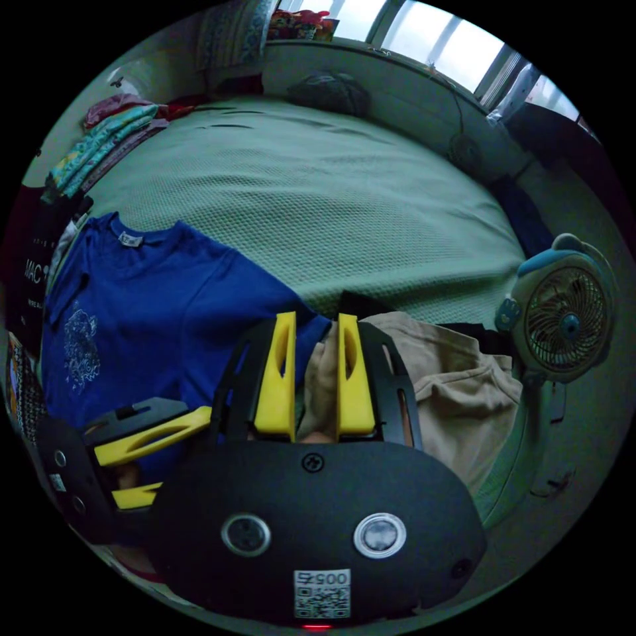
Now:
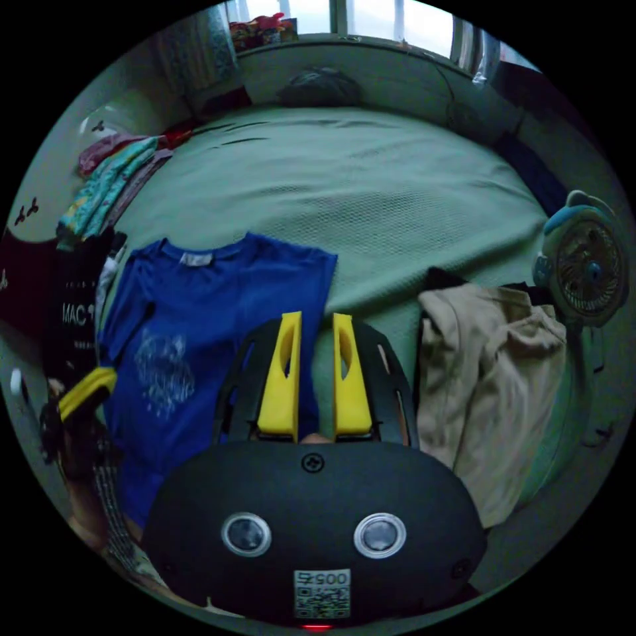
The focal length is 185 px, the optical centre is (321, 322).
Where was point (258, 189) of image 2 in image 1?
[211, 177]
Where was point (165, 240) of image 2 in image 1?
[116, 213]
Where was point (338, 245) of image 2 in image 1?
[262, 246]
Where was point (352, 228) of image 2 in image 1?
[283, 230]
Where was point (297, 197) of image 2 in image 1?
[242, 189]
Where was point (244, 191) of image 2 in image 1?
[199, 177]
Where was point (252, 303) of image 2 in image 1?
[155, 295]
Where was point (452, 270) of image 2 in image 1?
[384, 296]
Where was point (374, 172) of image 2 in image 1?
[338, 178]
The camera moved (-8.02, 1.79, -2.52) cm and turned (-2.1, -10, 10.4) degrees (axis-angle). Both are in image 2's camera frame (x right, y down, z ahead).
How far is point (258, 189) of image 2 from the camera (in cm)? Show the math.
Match in image 1: (211, 177)
Lens distortion: too large to triangulate
Estimated depth ≈ 29.3 cm
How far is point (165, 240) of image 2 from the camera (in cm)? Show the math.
Match in image 1: (116, 213)
Lens distortion: too large to triangulate
Estimated depth ≈ 25.8 cm
